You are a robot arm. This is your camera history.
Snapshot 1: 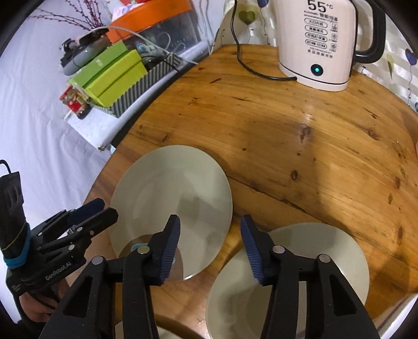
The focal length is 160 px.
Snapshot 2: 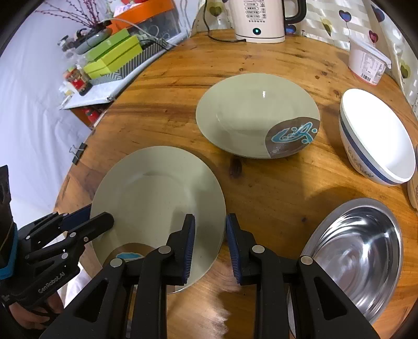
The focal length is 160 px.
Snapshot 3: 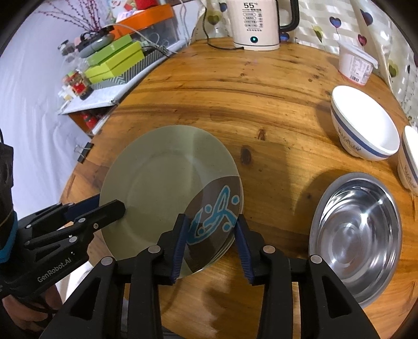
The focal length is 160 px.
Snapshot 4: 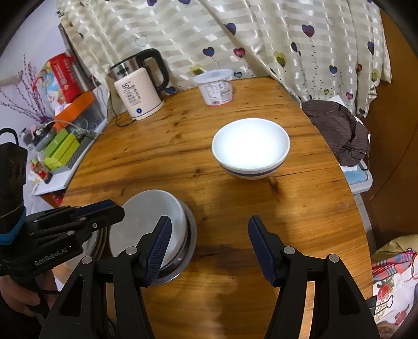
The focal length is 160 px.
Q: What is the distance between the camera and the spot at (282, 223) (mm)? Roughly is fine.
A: approximately 193 mm
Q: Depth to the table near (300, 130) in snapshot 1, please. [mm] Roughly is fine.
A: approximately 166 mm
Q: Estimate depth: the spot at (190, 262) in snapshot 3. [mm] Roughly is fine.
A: approximately 108 mm
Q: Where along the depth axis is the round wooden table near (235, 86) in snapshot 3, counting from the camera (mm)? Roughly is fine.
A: approximately 252 mm
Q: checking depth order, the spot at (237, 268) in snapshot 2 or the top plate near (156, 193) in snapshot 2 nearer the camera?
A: the spot at (237, 268) in snapshot 2
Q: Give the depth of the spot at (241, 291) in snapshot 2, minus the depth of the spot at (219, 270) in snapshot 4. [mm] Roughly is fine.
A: -64 mm
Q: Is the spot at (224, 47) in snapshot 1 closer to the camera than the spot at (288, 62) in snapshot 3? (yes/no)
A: no
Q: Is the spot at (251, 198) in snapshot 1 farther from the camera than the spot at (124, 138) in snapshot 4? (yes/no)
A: no
